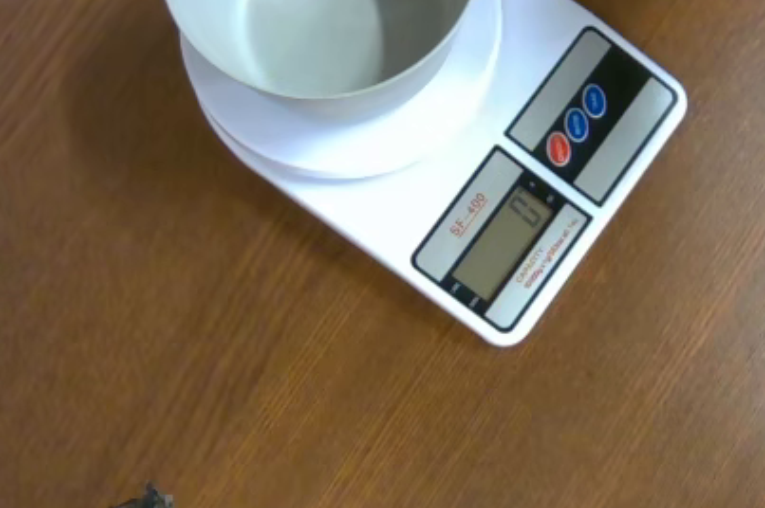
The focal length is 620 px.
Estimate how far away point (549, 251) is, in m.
0.282
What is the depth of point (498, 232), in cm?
27.9
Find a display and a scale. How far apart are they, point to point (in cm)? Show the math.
Display: at (502, 245), depth ~ 27.9 cm
Scale: at (473, 184), depth ~ 27.9 cm
Gap in the image plane ~ 3.0 cm
Depth gap = 27.9 - 27.9 = 0.0 cm
Distance = sqrt(gap in the image plane**2 + depth gap**2) = sqrt(3.0**2 + 0.0**2) = 3.0 cm
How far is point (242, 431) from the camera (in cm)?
28.7
